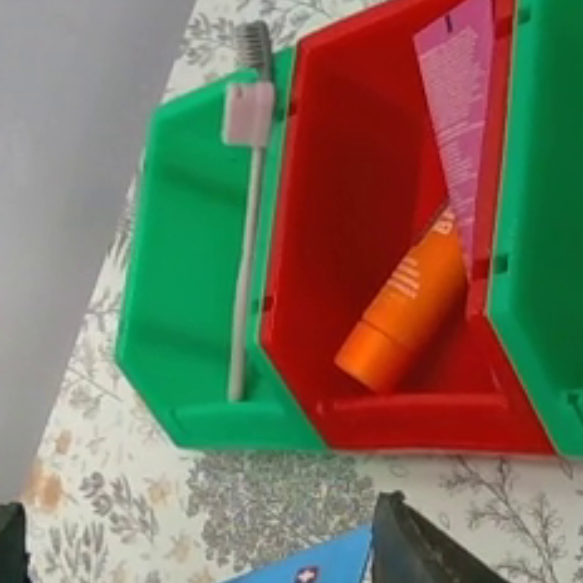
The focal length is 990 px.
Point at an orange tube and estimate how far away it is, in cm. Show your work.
Position in the image: (425, 287)
Edge pixels: (387, 282), (441, 324)
Apparent size = √((441 − 387)² + (324 − 282)²) = 68 px
Physical size ≈ 2.8 cm
Depth = focal length × physical size ÷ apparent size = 990 × 2.8 ÷ 68 = 40.8 cm
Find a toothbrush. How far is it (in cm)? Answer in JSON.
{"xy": [247, 106], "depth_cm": 44.3}
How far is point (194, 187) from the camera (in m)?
0.540
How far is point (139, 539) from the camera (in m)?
0.616
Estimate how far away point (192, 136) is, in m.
0.531
